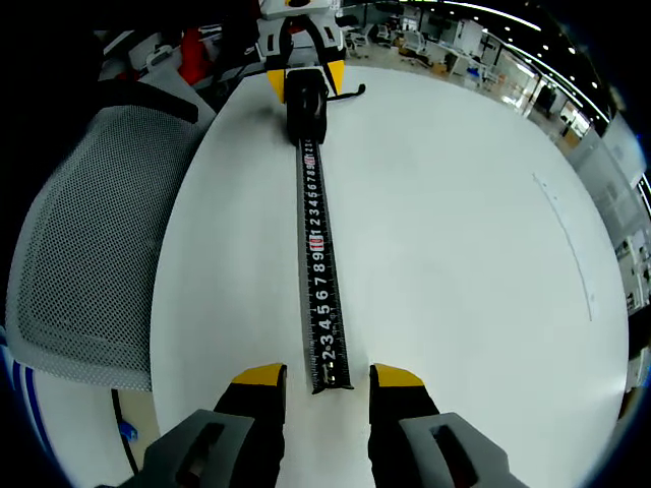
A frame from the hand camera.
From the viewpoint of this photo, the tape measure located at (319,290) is 15 centimeters away.
